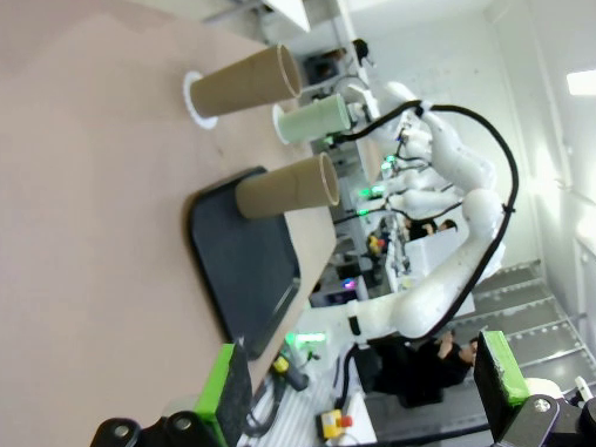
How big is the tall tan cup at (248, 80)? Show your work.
Real size: about 17.3 cm
Edge pixels: (190, 95), (297, 68)
Size in the image = sqrt((297 - 190)^2 + (95 - 68)^2) = 110 px
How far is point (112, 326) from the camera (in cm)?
37.4
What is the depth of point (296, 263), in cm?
88.2
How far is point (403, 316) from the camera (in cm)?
105.9
